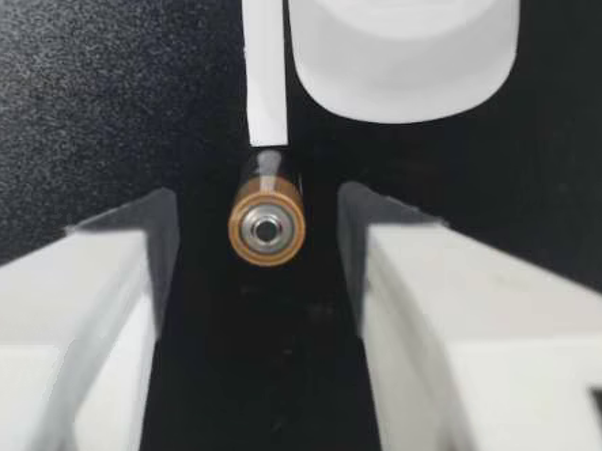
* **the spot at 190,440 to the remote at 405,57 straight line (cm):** 10.8
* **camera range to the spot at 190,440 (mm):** 216
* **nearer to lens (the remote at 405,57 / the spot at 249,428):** remote at 405,57
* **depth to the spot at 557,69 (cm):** 19.8
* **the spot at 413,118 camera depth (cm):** 18.8
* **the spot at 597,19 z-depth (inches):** 7.7
